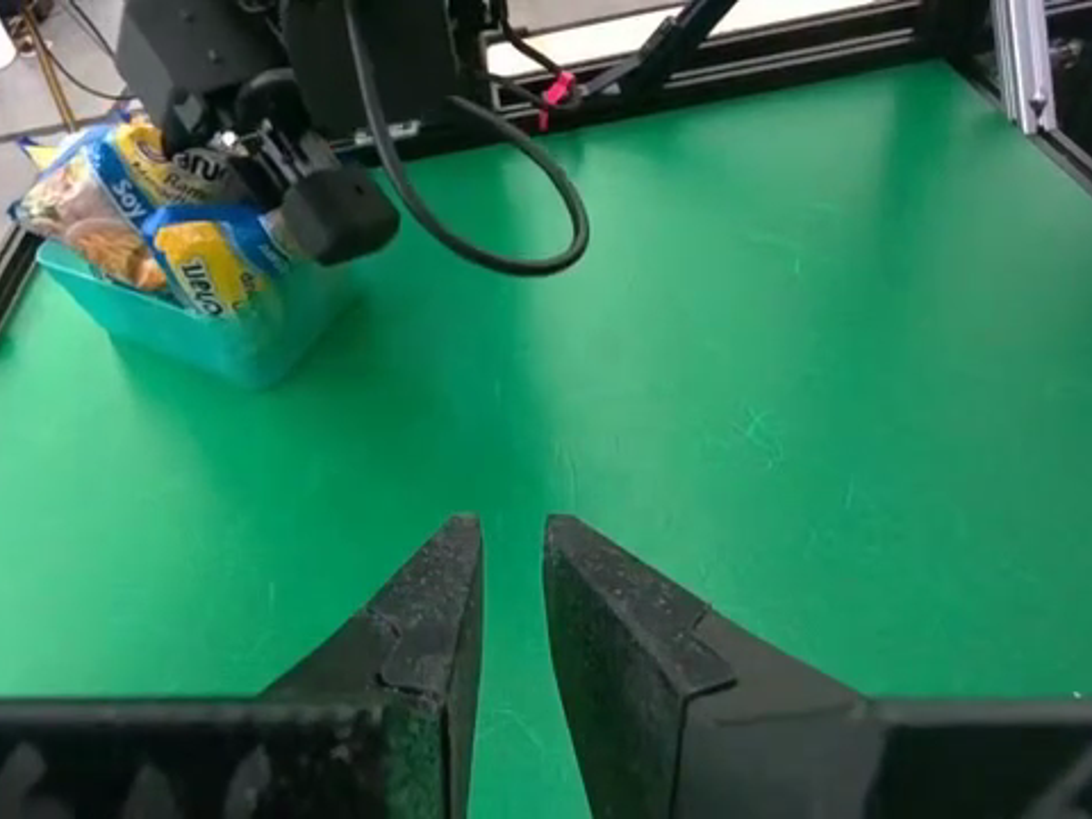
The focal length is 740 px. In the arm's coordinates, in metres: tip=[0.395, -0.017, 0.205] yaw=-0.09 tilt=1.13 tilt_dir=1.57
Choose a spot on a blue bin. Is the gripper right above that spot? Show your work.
Blue bin: at (201, 331)
Spot straight below the gripper: below the image
Gap right in the image ≈ -0.175 m
Gap up in the image ≈ 0.256 m
Image right, in the arm's axes = (cos(yaw), sin(yaw)) = (cos(-0.09), sin(-0.09)) = (0.996, -0.090)
Image up, in the arm's axes = (-sin(yaw), cos(yaw)) = (0.090, 0.996)
Move = gap right × image right + gap up × image up = -0.175 × (0.996, -0.090) + 0.256 × (0.090, 0.996) = (-0.151, 0.271) m
Target = tip + move = (0.395, -0.017) + (-0.151, 0.271) = (0.244, 0.254) m
Distance to move = √((-0.151)² + 0.271²) = 0.310 m
Lined up (within 0.02 m)? 0.310 ≥ 0.02, so no
